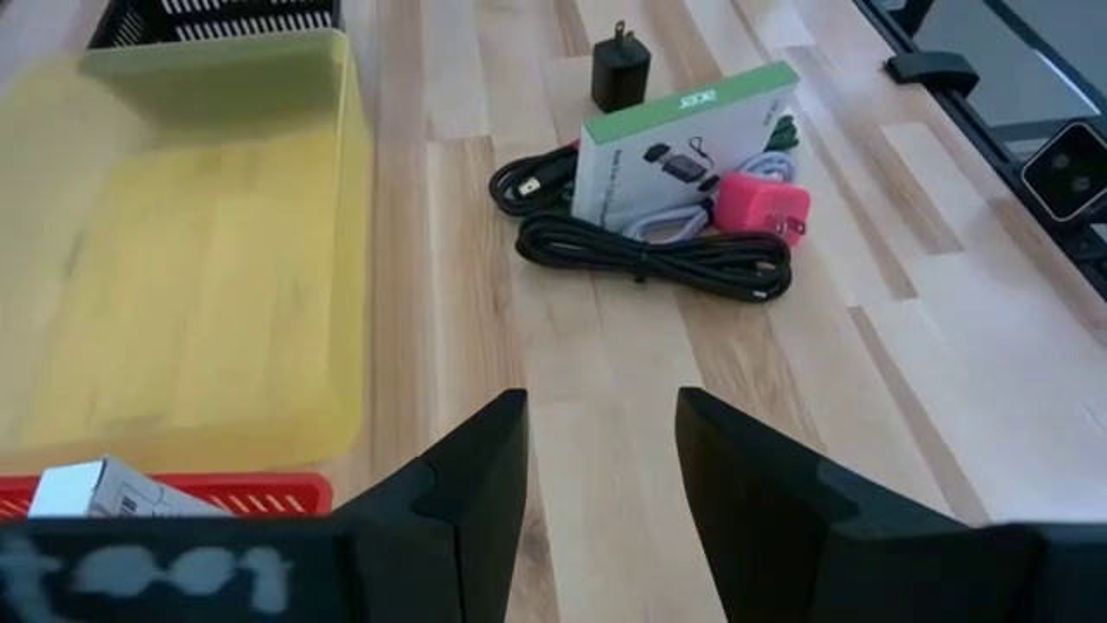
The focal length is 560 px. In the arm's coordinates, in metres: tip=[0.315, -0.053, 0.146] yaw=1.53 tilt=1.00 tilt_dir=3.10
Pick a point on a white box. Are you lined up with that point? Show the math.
White box: pixel (104, 494)
Spot straight below the gripper: (583, 585)
Gap right in the image ≈ -0.122 m
Gap up in the image ≈ -0.003 m
Image right, in the arm's axes = (cos(yaw), sin(yaw)) = (cos(1.53), sin(1.53)) = (0.041, 0.999)
Image up, in the arm's axes = (-sin(yaw), cos(yaw)) = (-0.999, 0.041)
Move = gap right × image right + gap up × image up = -0.122 × (0.041, 0.999) + (-0.003) × (-0.999, 0.041) = (-0.002, -0.122) m
Goal = tip + move = (0.315, -0.053) + (-0.002, -0.122) = (0.313, -0.175) m
Distance to move = √((-0.002)² + (-0.122)²) = 0.122 m
Lined up (within 0.02 m)? 0.122 ≥ 0.02, so no
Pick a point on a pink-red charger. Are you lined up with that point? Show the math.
Pink-red charger: pixel (760, 205)
Spot straight below the gripper: (583, 585)
Gap right in the image ≈ 0.094 m
Gap up in the image ≈ 0.171 m
Image right, in the arm's axes = (cos(yaw), sin(yaw)) = (cos(1.53), sin(1.53)) = (0.041, 0.999)
Image up, in the arm's axes = (-sin(yaw), cos(yaw)) = (-0.999, 0.041)
Move = gap right × image right + gap up × image up = 0.094 × (0.041, 0.999) + 0.171 × (-0.999, 0.041) = (-0.167, 0.101) m
Goal = tip + move = (0.315, -0.053) + (-0.167, 0.101) = (0.148, 0.048) m
Distance to move = √((-0.167)² + 0.101²) = 0.195 m
Lined up (within 0.02 m)? 0.195 ≥ 0.02, so no
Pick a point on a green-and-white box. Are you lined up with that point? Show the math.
Green-and-white box: pixel (682, 147)
Spot straight below the gripper: (583, 585)
Gap right in the image ≈ 0.053 m
Gap up in the image ≈ 0.191 m
Image right, in the arm's axes = (cos(yaw), sin(yaw)) = (cos(1.53), sin(1.53)) = (0.041, 0.999)
Image up, in the arm's axes = (-sin(yaw), cos(yaw)) = (-0.999, 0.041)
Move = gap right × image right + gap up × image up = 0.053 × (0.041, 0.999) + 0.191 × (-0.999, 0.041) = (-0.189, 0.061) m
Goal = tip + move = (0.315, -0.053) + (-0.189, 0.061) = (0.126, 0.008) m
Distance to move = √((-0.189)² + 0.061²) = 0.199 m
Lined up (within 0.02 m)? 0.199 ≥ 0.02, so no
